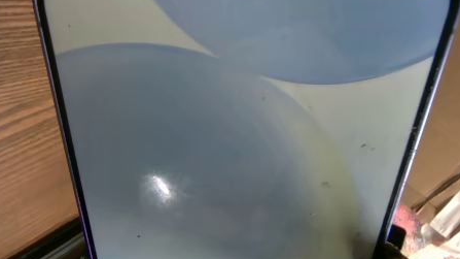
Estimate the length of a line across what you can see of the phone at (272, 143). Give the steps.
Actual size: about 8.1 cm
Edges: (66, 143), (417, 143)
Size in the image = 417 - 66 = 351 px
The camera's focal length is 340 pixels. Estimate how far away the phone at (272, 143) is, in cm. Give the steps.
Distance = focal length * actual size / size in the image = 340 * 8.1 / 351 = 7.8 cm
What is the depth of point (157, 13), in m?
0.066
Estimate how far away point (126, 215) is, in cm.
8.8
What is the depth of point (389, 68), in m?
0.068
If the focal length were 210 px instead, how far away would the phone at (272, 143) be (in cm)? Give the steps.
Distance = focal length * actual size / size in the image = 210 * 8.1 / 351 = 4.8 cm
